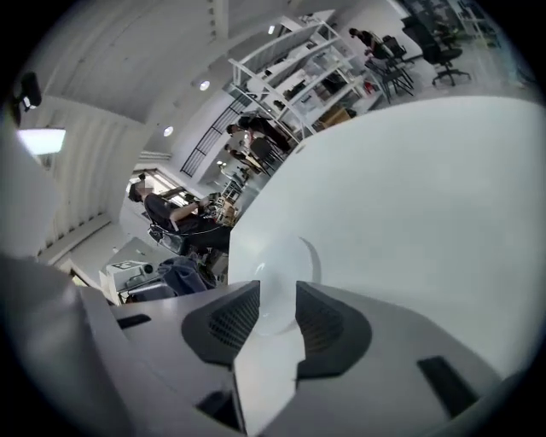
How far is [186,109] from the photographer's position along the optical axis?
4.939 metres

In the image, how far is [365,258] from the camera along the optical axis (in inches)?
4.59

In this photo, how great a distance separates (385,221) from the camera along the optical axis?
0.118 metres

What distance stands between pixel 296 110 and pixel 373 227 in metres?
1.940

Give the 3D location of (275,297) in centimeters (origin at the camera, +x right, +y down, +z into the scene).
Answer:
(0.1, 12.5, 18.1)

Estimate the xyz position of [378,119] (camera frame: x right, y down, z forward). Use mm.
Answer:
(245, -232, 208)

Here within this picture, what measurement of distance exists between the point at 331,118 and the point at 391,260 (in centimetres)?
226.9

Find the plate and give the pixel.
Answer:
(275, 271)

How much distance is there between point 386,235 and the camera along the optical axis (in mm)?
110

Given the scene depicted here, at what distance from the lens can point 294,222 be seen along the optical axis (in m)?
0.257

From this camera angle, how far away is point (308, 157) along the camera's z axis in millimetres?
400

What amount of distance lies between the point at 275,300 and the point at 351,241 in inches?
5.39

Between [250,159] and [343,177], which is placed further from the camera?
[250,159]

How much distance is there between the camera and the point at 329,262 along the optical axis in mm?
147

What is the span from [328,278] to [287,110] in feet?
7.235

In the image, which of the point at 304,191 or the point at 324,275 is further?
the point at 304,191

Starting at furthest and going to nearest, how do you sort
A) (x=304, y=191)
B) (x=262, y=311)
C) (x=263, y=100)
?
1. (x=263, y=100)
2. (x=304, y=191)
3. (x=262, y=311)

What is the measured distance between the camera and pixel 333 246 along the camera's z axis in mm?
158
